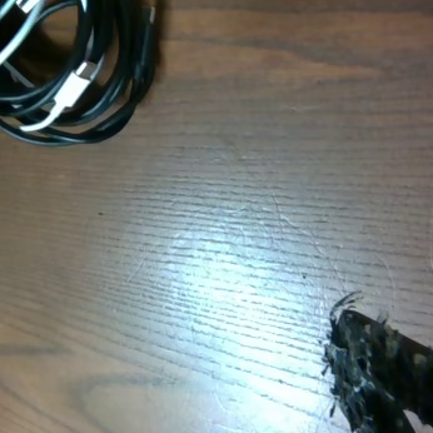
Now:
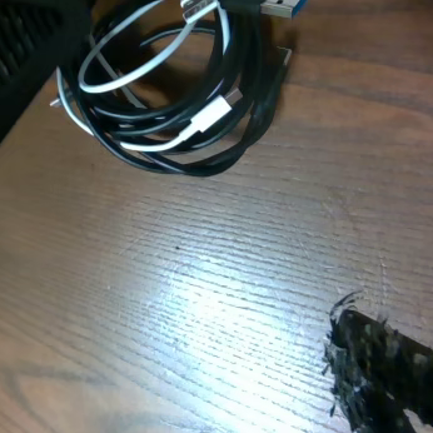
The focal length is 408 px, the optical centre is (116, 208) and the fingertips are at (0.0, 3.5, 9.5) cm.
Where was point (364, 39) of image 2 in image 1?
out of view
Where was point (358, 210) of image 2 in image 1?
[248, 154]
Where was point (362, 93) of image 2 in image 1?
[232, 40]
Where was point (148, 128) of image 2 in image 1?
[35, 102]
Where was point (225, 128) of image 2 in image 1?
[109, 93]
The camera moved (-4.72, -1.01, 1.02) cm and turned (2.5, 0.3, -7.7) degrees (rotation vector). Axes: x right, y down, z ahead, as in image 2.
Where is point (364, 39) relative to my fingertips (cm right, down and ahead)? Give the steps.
Match in image 1: out of view, so can't triangulate
Depth: about 17.4 cm
Right of the camera: about 10.7 cm
Down from the camera: about -7.3 cm
Offset = (right, down, depth) - fingertips = (10.7, -7.3, 17.4) - (0.0, 3.5, 9.5) = (10.7, -10.8, 7.9) cm
Between the fingers? no
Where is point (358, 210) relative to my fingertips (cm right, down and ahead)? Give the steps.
Match in image 1: (248, 154)
Lens distortion: small
Without the rotation = (248, 154) rotated by (-2.5, -0.3, 7.7) degrees = (250, 190)
Parallax in x = 250 - 358 = -108 px
Pixels from centre = 250 - 116 = 134 px
Depth = (focal length * move right - pixels from centre * move ahead) / parallax = (408 * (-4.72) - 134 * 1.02) / (-108) = (-1925.76 - 136.68) / (-108) = -2062.44 / (-108) = 19.1 cm
Right of the camera = (x - centre x) * depth / focal length = (358 - 116) * 19.1 / 408 = 11.3 cm
Down from the camera = (y - centre y) * depth / focal length = (210 - 208) * 19.1 / 408 = 0.1 cm
Offset = (right, down, depth) - fingertips = (11.3, 0.1, 19.1) - (0.0, 3.5, 9.5) = (11.3, -3.4, 9.6) cm
Between the fingers? no
